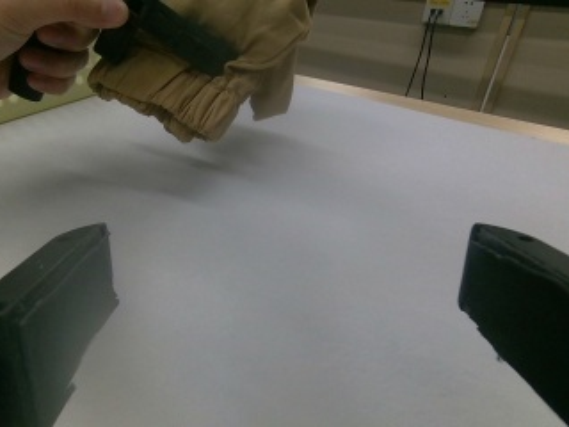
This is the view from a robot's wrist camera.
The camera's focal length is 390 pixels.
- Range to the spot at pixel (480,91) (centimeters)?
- approximately 136.6 centimeters
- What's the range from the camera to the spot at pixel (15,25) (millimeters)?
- approximately 206 millimeters
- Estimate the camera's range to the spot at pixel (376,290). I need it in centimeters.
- approximately 21.2 centimeters
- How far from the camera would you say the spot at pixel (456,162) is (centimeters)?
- approximately 33.4 centimeters
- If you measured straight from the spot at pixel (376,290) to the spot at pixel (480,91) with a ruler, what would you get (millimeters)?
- approximately 1384 millimeters
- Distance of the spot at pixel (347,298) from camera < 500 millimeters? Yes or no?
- yes
